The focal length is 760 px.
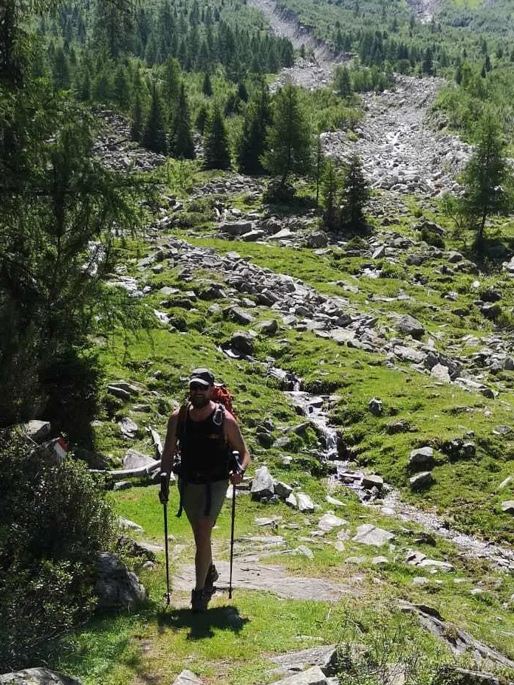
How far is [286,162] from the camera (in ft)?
229

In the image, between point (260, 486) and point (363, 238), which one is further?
point (363, 238)

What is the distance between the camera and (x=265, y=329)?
100.0 feet

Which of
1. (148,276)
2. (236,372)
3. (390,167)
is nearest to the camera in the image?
(236,372)

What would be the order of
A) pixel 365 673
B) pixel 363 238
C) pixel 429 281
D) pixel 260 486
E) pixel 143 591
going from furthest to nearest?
pixel 363 238 > pixel 429 281 > pixel 260 486 > pixel 143 591 > pixel 365 673

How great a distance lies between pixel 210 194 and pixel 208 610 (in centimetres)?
6128

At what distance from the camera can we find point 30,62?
14.4 m

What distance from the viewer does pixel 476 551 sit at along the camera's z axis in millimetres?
15424

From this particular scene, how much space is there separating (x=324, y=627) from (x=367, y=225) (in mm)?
47711

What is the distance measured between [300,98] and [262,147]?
6449 mm

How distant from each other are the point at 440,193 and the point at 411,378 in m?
44.3

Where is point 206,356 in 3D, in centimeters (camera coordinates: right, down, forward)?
(-173, 54, 2619)

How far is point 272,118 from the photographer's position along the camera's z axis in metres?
79.8

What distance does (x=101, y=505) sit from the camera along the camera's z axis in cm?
1036

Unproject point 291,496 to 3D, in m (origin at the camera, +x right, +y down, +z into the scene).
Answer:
(0.77, 3.45, 16.71)

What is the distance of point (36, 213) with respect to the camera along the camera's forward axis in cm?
1017

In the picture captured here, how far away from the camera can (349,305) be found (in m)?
35.7

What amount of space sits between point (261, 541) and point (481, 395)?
529 inches

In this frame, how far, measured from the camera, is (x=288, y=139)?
7004 cm

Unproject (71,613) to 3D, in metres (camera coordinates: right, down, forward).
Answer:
(-2.12, 3.09, 8.27)

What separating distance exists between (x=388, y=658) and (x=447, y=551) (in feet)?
23.1

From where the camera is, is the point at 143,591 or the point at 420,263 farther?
the point at 420,263

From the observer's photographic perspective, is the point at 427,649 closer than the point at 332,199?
Yes
